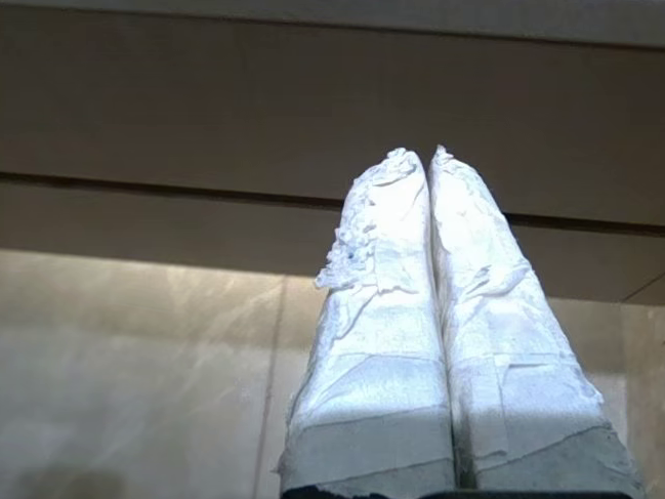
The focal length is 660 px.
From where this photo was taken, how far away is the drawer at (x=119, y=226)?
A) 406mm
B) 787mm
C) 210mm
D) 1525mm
B
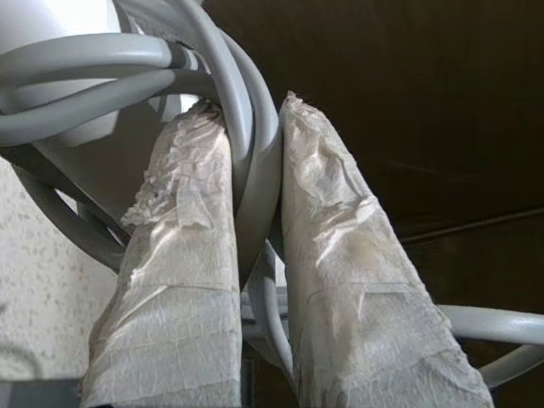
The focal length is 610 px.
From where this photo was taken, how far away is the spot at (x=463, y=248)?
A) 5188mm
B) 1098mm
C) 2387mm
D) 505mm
B
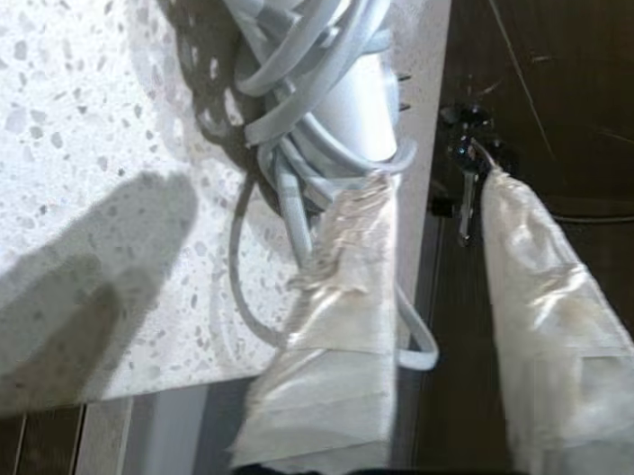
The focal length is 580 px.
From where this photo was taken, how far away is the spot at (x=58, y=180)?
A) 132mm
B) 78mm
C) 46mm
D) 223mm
A
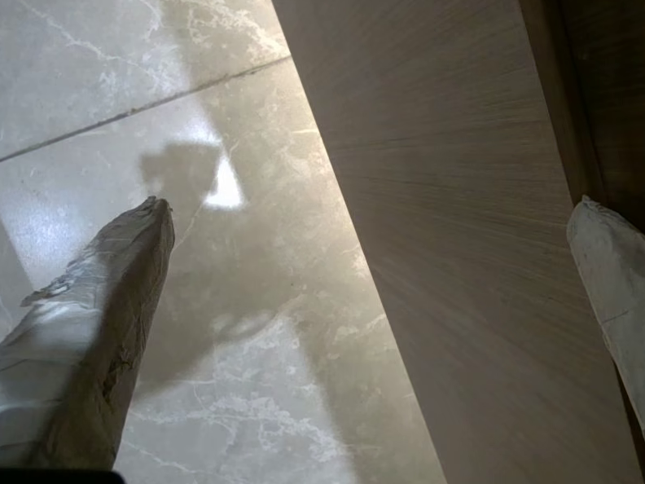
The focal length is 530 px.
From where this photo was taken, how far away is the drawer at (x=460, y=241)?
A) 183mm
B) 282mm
A
